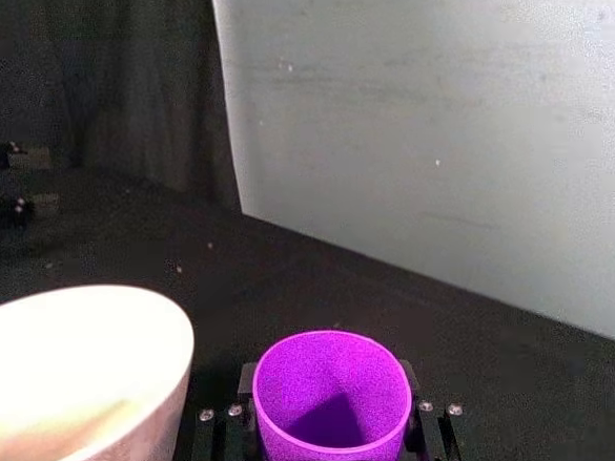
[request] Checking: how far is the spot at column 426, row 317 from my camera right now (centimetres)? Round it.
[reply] 35cm
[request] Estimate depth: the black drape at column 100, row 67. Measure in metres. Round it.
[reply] 0.79m
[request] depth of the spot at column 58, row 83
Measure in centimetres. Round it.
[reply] 75cm
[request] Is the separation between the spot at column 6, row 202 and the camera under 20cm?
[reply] No
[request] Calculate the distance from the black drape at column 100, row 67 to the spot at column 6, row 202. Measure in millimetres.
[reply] 579mm
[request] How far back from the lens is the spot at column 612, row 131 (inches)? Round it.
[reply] 21in
